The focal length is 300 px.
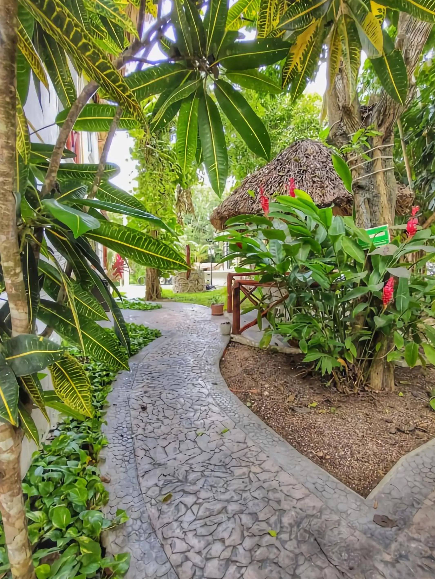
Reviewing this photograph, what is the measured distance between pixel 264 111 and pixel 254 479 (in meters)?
4.75

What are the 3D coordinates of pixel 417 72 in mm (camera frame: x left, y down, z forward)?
(-1493, -1623, 2213)

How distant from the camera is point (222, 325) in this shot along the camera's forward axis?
3.73m

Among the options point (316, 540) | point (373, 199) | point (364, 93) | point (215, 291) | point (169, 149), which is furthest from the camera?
point (215, 291)

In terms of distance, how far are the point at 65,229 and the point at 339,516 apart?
135 cm

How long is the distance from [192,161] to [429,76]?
3.16 meters

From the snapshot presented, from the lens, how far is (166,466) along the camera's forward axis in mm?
1395

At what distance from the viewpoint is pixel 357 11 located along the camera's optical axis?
76 cm

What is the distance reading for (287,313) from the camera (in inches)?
125

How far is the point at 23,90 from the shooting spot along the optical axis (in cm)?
69

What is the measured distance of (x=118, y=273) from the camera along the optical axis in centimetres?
531

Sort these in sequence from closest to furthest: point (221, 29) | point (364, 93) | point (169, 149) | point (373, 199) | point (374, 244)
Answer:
point (221, 29) → point (374, 244) → point (373, 199) → point (364, 93) → point (169, 149)

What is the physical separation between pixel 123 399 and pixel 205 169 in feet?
5.68

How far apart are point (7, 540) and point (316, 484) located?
1.12m

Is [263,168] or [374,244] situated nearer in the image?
[374,244]

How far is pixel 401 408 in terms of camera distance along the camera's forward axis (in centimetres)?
179

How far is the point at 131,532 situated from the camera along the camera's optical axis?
1080 mm

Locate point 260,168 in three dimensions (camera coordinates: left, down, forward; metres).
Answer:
(-0.64, -1.80, 4.41)

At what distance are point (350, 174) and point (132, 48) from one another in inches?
58.2

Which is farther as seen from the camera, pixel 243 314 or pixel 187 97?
pixel 243 314

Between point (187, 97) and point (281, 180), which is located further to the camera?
point (281, 180)

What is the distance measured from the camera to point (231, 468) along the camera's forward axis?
1.37 m

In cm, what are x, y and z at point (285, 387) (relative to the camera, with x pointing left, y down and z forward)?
(-48, 70, 212)
